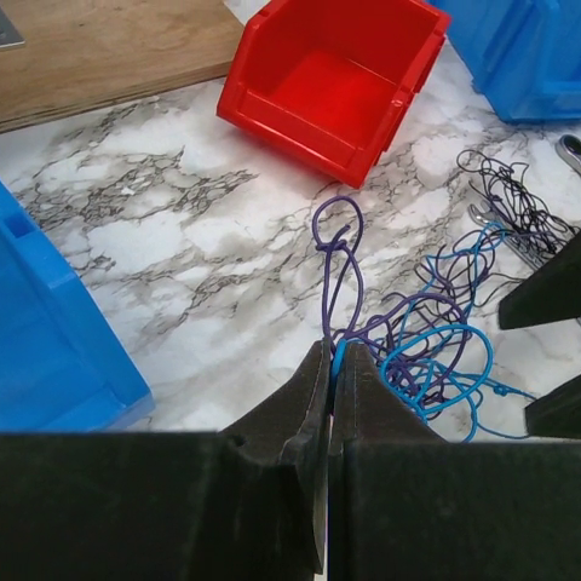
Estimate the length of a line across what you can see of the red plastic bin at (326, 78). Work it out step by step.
True size ≈ 12.2 cm
Edges: (250, 22), (408, 105)
Apparent size = √((408 - 250)² + (105 - 22)²) = 178 px
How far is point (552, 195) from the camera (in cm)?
45.3
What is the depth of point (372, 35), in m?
0.43
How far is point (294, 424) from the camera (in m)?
0.08
